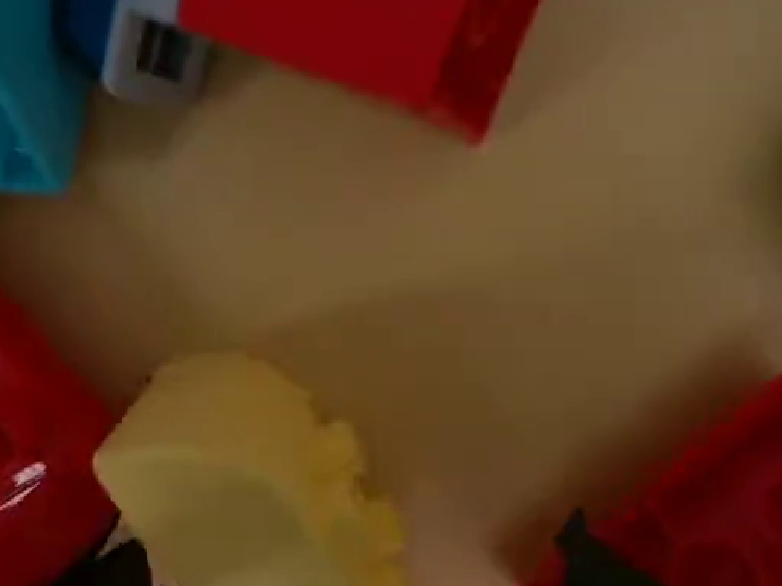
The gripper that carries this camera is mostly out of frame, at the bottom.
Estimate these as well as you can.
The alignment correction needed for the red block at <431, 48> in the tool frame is 0.01 m to the right and 0.07 m up.
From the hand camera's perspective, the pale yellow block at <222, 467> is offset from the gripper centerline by 0.03 m up.
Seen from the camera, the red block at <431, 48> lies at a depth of 0.06 m.
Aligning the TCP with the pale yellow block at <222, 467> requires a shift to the left.
